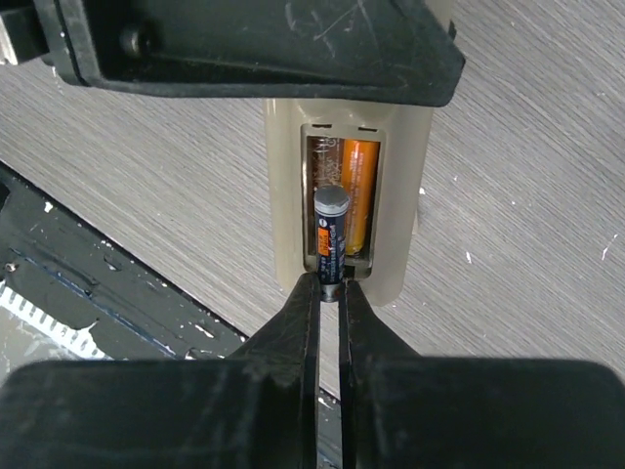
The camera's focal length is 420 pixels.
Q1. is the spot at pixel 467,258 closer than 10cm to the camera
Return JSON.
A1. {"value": false}

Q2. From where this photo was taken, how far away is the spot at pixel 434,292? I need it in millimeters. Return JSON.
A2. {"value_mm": 326}

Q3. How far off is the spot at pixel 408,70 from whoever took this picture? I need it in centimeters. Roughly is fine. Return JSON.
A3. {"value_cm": 10}

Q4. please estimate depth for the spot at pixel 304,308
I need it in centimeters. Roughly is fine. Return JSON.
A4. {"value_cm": 11}

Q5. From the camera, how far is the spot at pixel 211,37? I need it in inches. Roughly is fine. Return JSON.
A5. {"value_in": 4}

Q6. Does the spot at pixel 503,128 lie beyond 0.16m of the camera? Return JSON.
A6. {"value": true}

